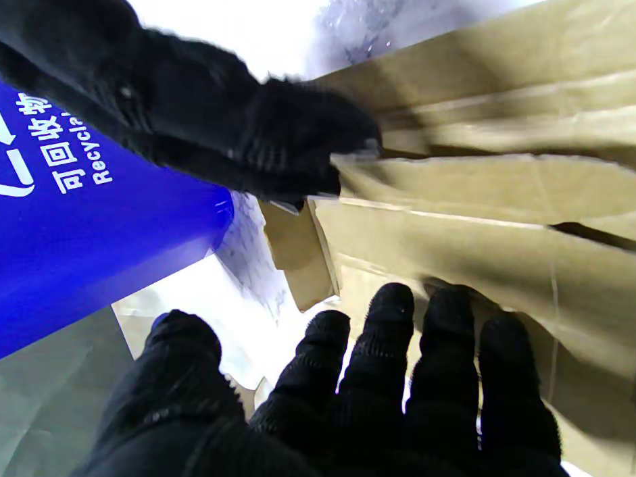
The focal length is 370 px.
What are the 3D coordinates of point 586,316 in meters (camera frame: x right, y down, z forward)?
(0.080, 0.023, 0.103)

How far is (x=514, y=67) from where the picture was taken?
96mm

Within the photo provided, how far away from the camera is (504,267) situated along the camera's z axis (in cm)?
11.9

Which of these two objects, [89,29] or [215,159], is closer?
[89,29]

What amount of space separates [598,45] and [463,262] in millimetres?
75

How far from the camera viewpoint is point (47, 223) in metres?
0.264

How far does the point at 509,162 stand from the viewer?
10.1cm

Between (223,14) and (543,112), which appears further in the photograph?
(223,14)

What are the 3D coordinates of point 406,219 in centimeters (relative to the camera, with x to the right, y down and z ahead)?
(3.6, -0.8, 14.7)

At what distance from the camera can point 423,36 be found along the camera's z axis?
12.6 cm

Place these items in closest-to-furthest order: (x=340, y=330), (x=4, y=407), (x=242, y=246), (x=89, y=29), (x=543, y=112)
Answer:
1. (x=89, y=29)
2. (x=543, y=112)
3. (x=340, y=330)
4. (x=242, y=246)
5. (x=4, y=407)

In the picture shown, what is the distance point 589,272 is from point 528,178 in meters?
0.031

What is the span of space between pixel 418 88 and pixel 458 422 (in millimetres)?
104

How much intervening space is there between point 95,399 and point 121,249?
0.549 metres

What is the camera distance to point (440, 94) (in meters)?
0.117

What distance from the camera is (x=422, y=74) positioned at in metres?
0.120

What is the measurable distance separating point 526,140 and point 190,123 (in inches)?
3.44

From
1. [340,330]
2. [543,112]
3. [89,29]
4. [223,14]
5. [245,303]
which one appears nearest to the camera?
[89,29]

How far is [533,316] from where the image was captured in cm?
11.7

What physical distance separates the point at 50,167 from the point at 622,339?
33.5cm

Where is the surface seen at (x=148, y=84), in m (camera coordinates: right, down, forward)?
(-0.033, -0.030, 0.077)

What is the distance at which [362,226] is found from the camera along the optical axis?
0.565ft

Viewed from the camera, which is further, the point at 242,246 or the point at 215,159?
the point at 242,246
